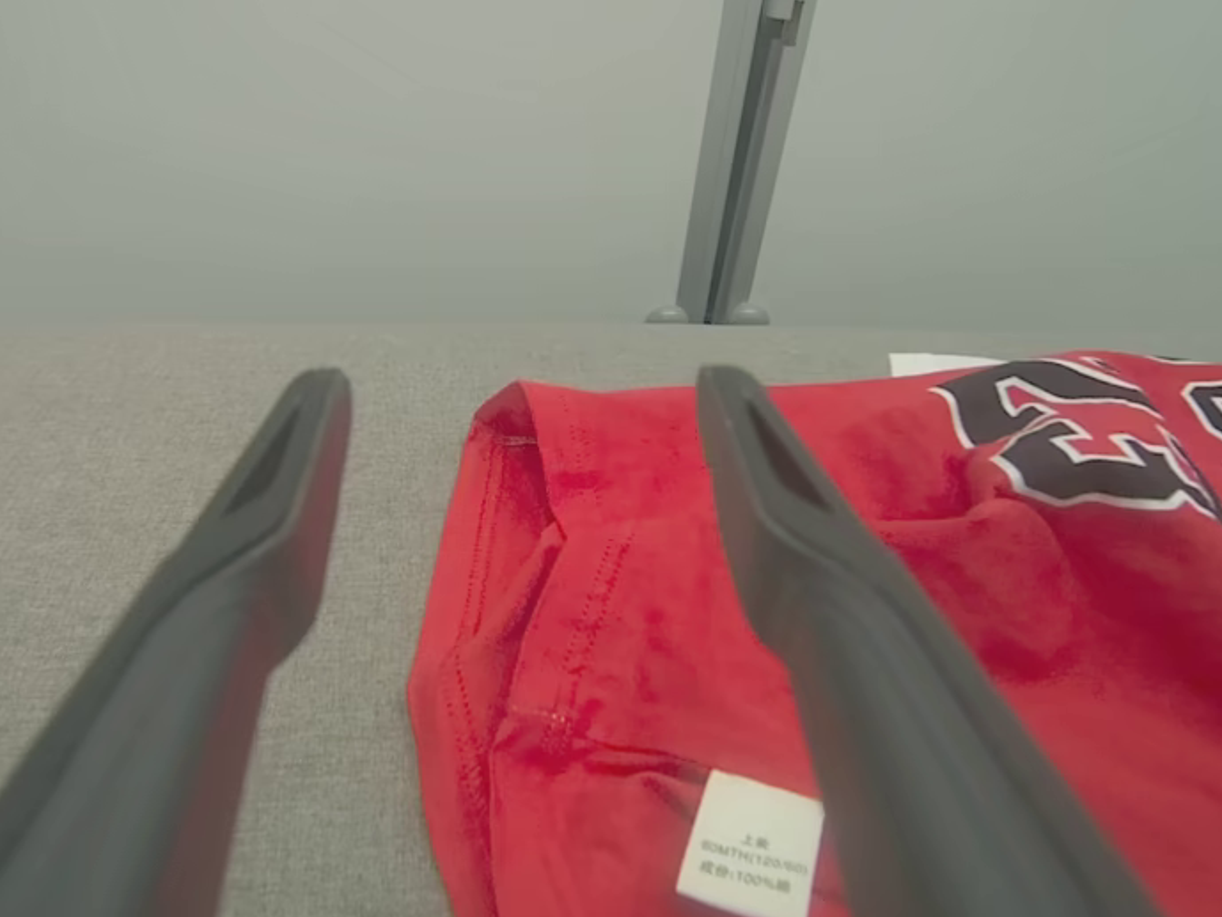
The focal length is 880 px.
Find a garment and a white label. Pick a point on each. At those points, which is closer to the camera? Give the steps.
Garment: pixel (999, 612), depth ≈ 22.6 cm
White label: pixel (751, 850), depth ≈ 17.6 cm
Depths: 17.6 < 22.6
Answer: white label
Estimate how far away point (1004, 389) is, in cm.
27.6
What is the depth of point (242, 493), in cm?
8.3
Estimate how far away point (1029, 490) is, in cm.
23.4
